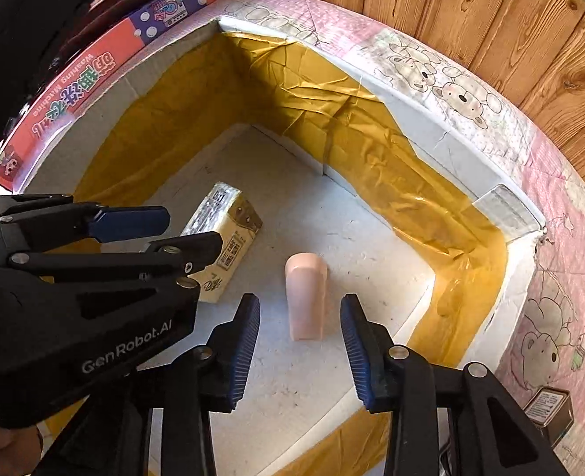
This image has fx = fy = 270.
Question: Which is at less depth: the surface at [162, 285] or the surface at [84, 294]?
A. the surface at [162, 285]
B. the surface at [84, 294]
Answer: B. the surface at [84, 294]

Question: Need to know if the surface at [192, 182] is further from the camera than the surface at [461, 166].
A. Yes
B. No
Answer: A. Yes

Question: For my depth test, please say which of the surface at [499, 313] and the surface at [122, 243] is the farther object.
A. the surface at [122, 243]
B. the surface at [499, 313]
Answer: A. the surface at [122, 243]

